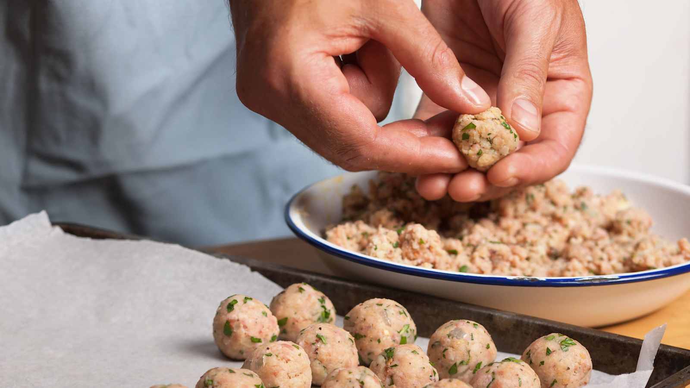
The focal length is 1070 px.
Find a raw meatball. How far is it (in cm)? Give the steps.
Pixel: (379, 326)
Endpoints: (345, 329), (412, 321)
Size in pixels = √((412 − 345)² + (329 − 321)²) = 67 px
Real size ≈ 3.1 cm
Distance from the camera = focal length × real size / size in pixels = 1070 × 3.1 / 67 = 49.5 cm
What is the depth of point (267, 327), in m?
0.490
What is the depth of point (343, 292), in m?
0.531
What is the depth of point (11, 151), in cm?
66.3
